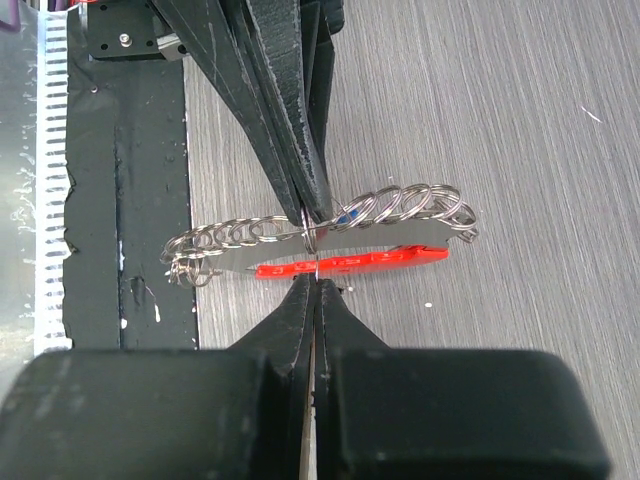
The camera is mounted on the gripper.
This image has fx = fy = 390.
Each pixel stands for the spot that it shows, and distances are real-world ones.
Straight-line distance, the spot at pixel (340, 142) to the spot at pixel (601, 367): eleven inches.
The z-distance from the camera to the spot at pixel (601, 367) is thirteen inches.
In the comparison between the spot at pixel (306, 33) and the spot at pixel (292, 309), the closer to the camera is the spot at pixel (292, 309).
